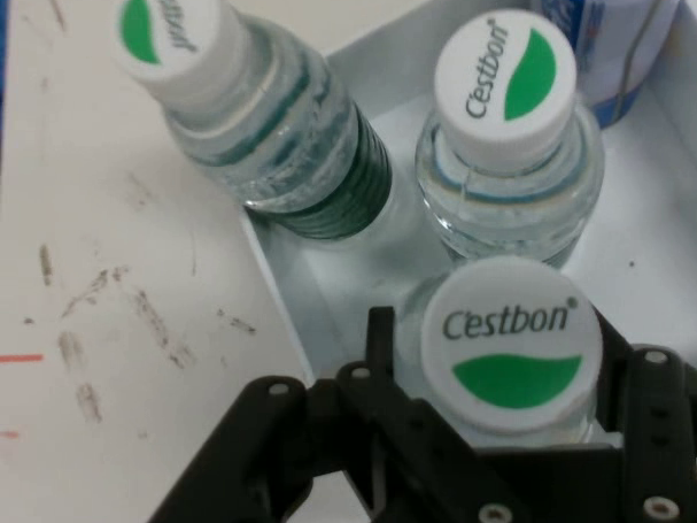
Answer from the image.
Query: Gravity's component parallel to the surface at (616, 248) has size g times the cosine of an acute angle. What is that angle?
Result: 90°
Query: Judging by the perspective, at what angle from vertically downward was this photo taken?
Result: 17°
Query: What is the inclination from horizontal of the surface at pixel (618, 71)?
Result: 88°
